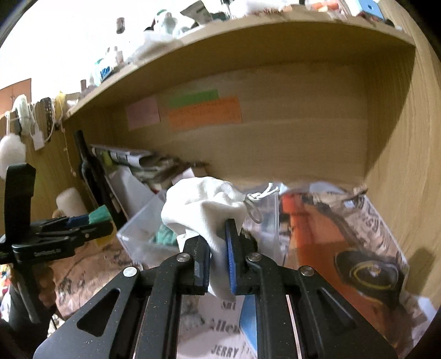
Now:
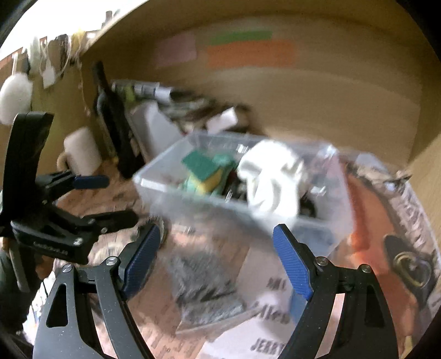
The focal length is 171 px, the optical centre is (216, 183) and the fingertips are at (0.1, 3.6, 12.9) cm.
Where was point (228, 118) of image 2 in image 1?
[189, 174]
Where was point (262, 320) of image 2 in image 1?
[218, 331]
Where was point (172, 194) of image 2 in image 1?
[146, 245]
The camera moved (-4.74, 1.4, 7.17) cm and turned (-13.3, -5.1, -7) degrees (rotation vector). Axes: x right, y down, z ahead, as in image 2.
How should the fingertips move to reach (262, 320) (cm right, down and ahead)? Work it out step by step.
In image 1: (218, 331)
Lens distortion: too large to triangulate
Depth by eye ≈ 12.0 cm
Right of the camera ≈ 4.5 cm
Down from the camera ≈ 13.2 cm
Offset = (right, down, depth) - fingertips = (4.5, 13.2, 12.0) - (0.1, 3.6, 12.9) = (4.4, 9.6, -0.9) cm
Between the fingers? no
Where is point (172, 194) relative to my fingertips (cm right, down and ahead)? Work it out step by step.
In image 1: (146, 245)
Lens distortion: too large to triangulate
Depth by eye ≈ 18.6 cm
Right of the camera ≈ -4.9 cm
Down from the camera ≈ 1.3 cm
Offset = (right, down, depth) - fingertips = (-4.9, 1.3, 18.6) - (0.1, 3.6, 12.9) = (-5.0, -2.3, 5.7) cm
Between the fingers? no
